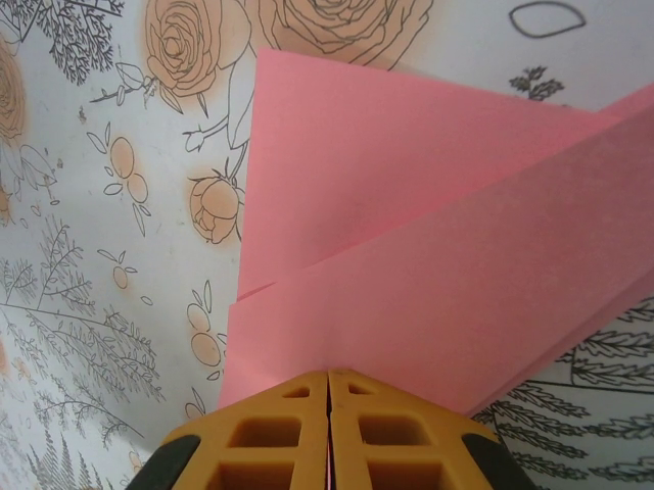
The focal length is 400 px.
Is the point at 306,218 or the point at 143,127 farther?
the point at 143,127

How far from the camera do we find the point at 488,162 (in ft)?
0.204

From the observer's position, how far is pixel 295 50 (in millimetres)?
76

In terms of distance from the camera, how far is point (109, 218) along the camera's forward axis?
13.0 centimetres

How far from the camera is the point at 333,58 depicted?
0.072m

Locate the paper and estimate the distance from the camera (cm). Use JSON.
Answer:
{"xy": [429, 235], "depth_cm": 7.0}

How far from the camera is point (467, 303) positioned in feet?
0.226

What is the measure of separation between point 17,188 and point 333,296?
15.5 cm

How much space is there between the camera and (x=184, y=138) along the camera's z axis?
100 millimetres

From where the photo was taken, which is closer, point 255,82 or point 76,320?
point 255,82

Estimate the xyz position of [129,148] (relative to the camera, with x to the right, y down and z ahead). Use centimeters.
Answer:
(-5.7, -2.7, 11.4)

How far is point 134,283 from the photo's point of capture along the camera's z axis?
13.2 cm

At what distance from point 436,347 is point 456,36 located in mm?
52

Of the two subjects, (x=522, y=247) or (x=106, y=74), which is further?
(x=106, y=74)

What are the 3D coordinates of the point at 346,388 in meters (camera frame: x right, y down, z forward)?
(0.004, 0.029, 0.080)

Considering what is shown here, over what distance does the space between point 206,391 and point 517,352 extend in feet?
0.309

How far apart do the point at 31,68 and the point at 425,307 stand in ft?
0.486

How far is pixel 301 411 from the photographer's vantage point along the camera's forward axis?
0.072m
